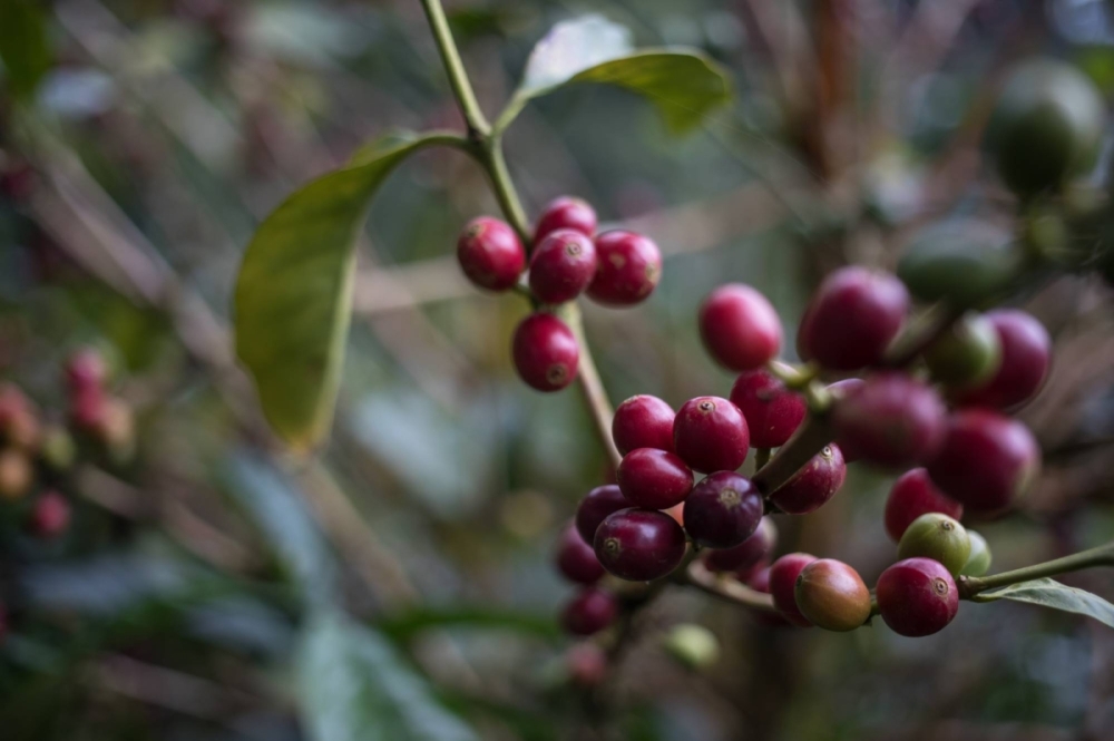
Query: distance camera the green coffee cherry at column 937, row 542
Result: about 16.3 centimeters
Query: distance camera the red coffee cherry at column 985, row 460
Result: about 12.8 centimeters
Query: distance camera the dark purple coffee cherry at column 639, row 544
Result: about 15.6 centimeters
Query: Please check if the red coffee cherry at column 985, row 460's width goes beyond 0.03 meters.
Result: no
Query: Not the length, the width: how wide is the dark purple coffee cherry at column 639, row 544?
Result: about 1.4 centimeters
